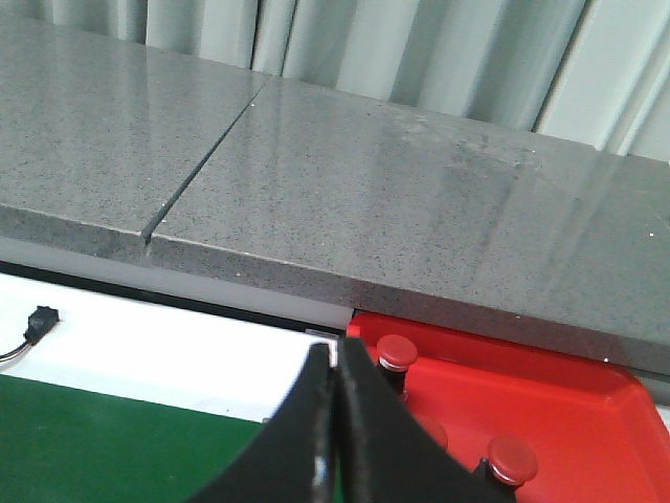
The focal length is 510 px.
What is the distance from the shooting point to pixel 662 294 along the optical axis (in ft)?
2.052

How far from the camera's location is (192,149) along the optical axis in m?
0.699

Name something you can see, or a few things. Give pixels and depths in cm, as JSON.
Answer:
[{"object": "red tray", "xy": [597, 402], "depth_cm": 57.5}, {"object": "small black plug", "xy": [41, 318], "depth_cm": 50.7}]

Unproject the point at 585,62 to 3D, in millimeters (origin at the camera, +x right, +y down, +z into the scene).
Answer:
(487, -340, 999)

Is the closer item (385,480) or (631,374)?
(385,480)

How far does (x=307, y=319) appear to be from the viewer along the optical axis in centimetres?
57.7

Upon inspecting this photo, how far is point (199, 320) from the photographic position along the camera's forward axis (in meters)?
0.563

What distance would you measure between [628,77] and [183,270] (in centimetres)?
92.1

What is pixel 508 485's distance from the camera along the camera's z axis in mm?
397

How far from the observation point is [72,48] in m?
0.944

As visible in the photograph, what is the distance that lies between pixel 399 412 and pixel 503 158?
0.903 meters

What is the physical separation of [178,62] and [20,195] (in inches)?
22.22

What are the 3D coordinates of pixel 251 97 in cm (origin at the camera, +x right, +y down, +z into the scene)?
(-14.3, -25.1, 91.9)

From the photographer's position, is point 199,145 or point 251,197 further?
point 199,145

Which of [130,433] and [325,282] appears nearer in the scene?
[130,433]

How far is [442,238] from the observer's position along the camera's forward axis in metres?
0.632

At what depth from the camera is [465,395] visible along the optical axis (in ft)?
1.786

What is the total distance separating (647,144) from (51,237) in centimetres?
109.2
